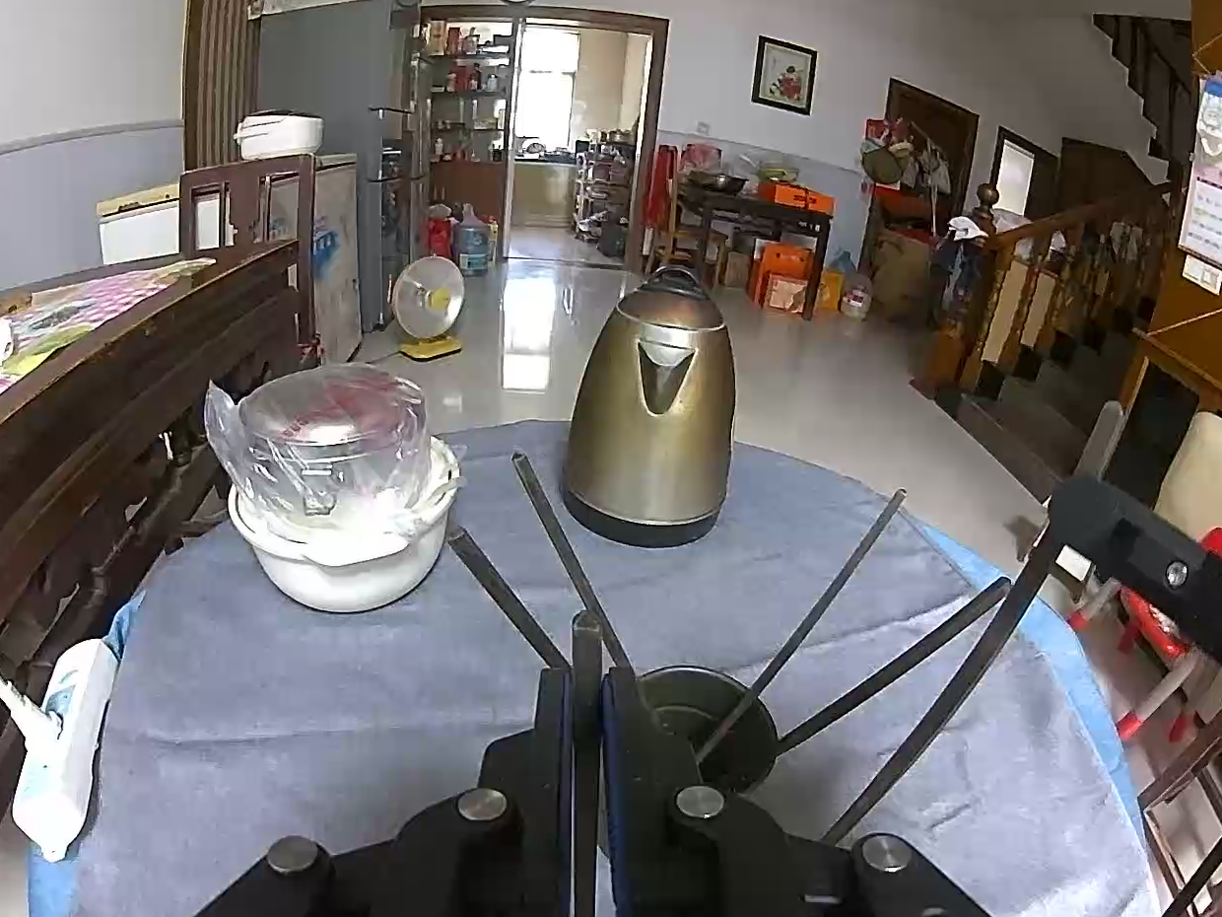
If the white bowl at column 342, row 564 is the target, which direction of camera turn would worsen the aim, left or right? right
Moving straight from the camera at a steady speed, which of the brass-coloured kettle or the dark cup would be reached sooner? the dark cup
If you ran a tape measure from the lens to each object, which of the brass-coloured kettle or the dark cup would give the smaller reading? the dark cup
